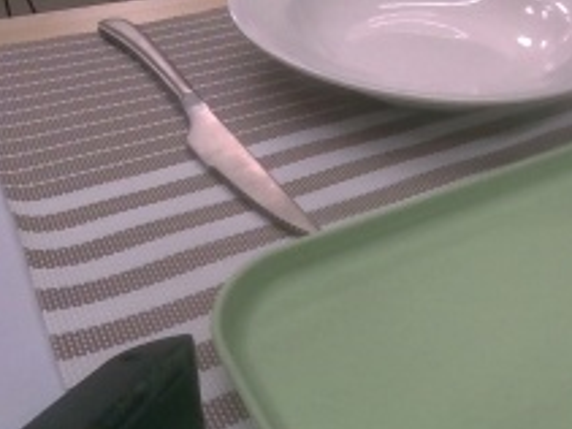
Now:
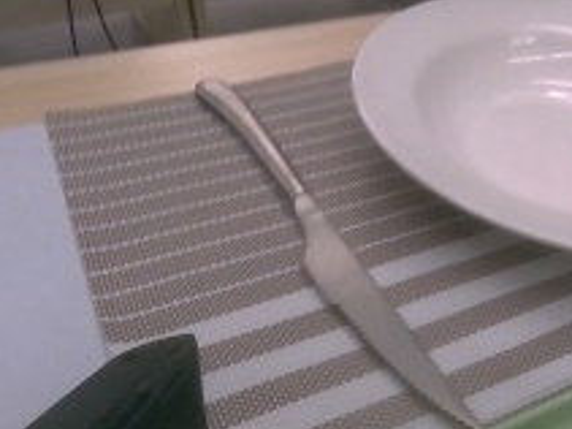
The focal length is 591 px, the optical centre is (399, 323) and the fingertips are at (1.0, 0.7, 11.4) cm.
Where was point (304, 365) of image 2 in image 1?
[182, 210]
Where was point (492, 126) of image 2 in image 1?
[361, 40]
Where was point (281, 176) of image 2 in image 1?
[172, 84]
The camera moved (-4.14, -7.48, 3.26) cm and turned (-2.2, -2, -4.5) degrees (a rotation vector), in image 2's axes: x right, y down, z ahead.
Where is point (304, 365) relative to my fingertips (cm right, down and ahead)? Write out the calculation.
In image 1: (182, 210)
Lens distortion: small
Without the rotation = (182, 210) rotated by (2.2, 2, 4.5) degrees = (214, 172)
Disparity in y = 172 - 365 = -193 px
Pixels from centre = 172 - 323 = -151 px
Depth = (focal length × move down - pixels from centre × move ahead) / disparity = (591 × (-7.48) - (-151) × 3.26) / (-193) = (-4420.68 - (-492.26)) / (-193) = -3928.42 / (-193) = 20.4 cm
Right of the camera = (x - centre x) × depth / focal length = (304 - 399) × 20.4 / 591 = -3.3 cm
Down from the camera = (y - centre y) × depth / focal length = (365 - 323) × 20.4 / 591 = 1.4 cm
From the fingertips = (right, down, depth) - fingertips = (-3.3, 1.4, 20.4) - (1.0, 0.7, 11.4) = (-4.3, 0.7, 9.0) cm
If I closed now, would that point be between the fingertips? no
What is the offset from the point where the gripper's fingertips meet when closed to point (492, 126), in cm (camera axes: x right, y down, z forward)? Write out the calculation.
In image 1: (361, 40)
Lens distortion: small
Without the rotation = (361, 40) rotated by (2.2, 2, 4.5) degrees = (405, 11)
Disparity in y = 11 - 126 = -115 px
Pixels from centre = 11 - 323 = -312 px
Depth = (focal length × move down - pixels from centre × move ahead) / disparity = (591 × (-7.48) - (-312) × 3.26) / (-115) = (-4420.68 - (-1017.12)) / (-115) = -3403.56 / (-115) = 29.6 cm
Right of the camera = (x - centre x) × depth / focal length = (492 - 399) × 29.6 / 591 = 4.7 cm
Down from the camera = (y - centre y) × depth / focal length = (126 - 323) × 29.6 / 591 = -9.9 cm
From the fingertips = (right, down, depth) - fingertips = (4.7, -9.9, 29.6) - (1.0, 0.7, 11.4) = (3.7, -10.6, 18.2) cm
If I closed now, would that point be between the fingertips? no
